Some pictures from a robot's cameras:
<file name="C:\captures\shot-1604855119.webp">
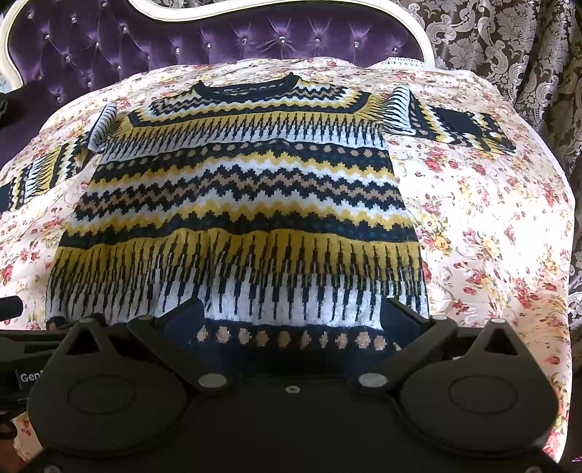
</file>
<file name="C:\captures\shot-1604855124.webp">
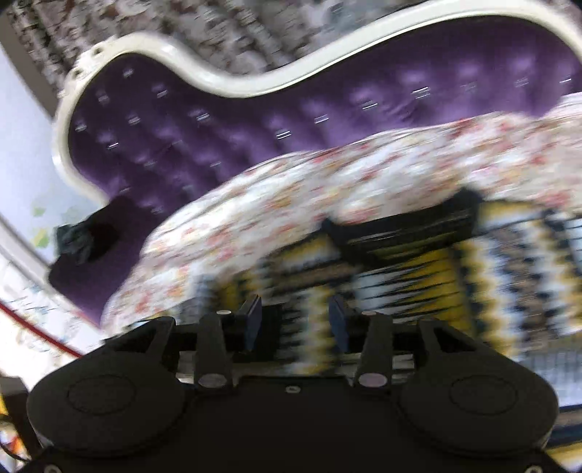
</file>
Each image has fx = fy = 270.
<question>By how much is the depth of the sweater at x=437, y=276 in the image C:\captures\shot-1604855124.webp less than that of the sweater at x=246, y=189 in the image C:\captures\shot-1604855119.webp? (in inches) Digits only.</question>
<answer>2.1</answer>
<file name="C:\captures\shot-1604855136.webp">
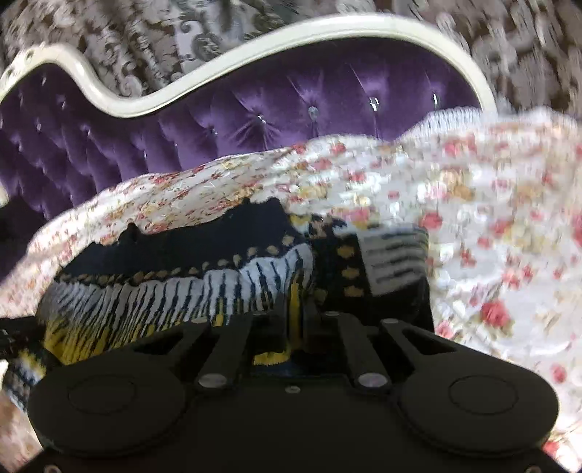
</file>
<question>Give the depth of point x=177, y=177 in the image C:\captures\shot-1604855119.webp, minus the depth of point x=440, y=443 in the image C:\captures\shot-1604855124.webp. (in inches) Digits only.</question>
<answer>9.6</answer>
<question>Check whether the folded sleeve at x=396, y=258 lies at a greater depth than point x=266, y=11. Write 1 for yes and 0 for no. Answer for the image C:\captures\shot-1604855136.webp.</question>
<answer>0</answer>
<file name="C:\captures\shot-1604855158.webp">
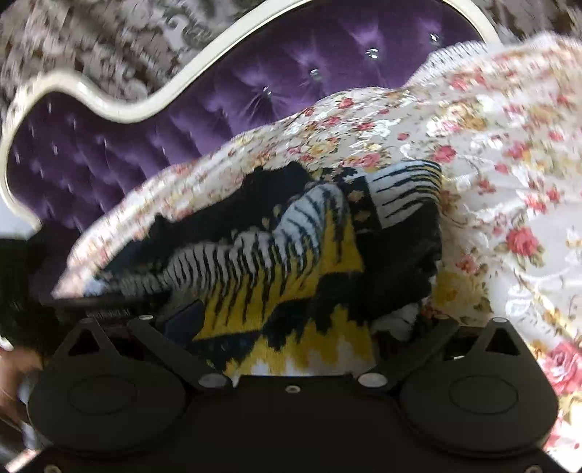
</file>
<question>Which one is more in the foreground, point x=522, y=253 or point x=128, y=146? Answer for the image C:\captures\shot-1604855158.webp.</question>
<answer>point x=522, y=253</answer>
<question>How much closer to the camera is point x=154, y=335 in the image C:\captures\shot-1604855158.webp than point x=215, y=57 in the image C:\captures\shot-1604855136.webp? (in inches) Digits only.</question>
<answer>12.5</answer>
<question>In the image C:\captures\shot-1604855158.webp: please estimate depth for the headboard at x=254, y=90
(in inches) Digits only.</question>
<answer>15.6</answer>
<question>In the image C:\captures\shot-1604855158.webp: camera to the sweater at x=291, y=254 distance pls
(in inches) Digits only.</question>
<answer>6.5</answer>
